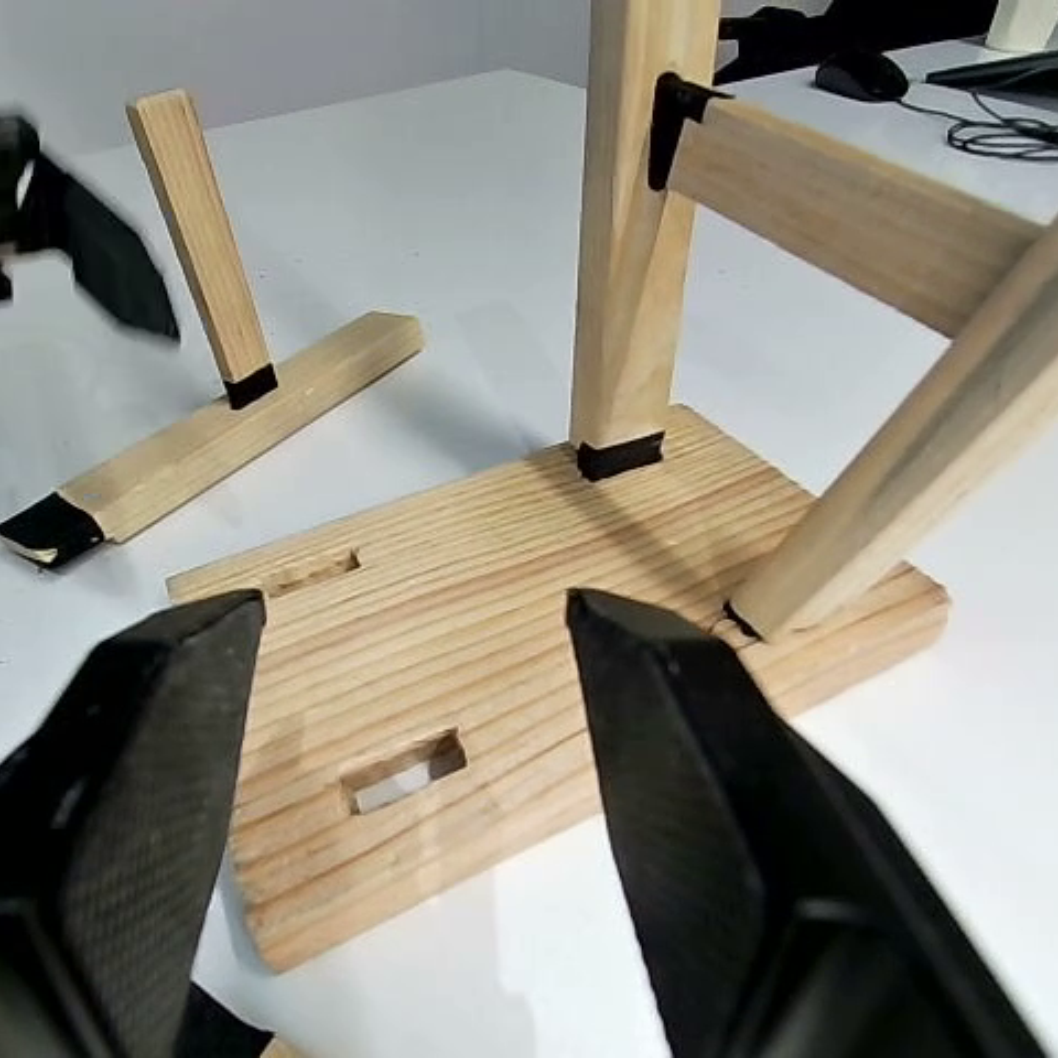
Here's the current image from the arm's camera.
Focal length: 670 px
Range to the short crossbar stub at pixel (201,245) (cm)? 28 centimeters
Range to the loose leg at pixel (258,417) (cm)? 33 centimeters
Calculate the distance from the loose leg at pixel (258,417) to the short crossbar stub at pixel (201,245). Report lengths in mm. 79 millimeters
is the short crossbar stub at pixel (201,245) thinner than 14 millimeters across nope
